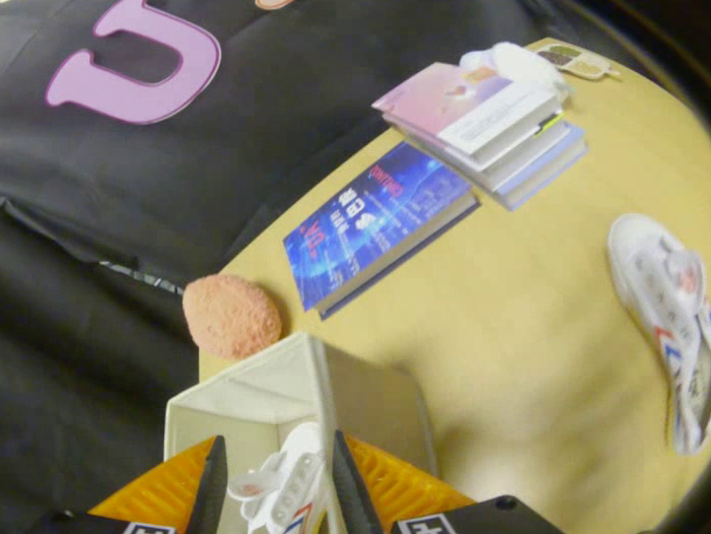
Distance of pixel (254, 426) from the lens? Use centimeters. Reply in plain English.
The distance between the lens and pixel (254, 426) is 34.2 centimeters.
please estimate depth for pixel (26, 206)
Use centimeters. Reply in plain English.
Pixel (26, 206) has a depth from the camera of 45.8 centimeters.
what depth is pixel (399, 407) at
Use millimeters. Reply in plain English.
The range from the camera to pixel (399, 407) is 256 millimeters.
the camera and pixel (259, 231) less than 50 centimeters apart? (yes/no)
No
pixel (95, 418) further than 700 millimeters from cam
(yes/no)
No
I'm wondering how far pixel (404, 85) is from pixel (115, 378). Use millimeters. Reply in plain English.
Straight-line distance, pixel (115, 378) to pixel (404, 85): 832 millimeters.
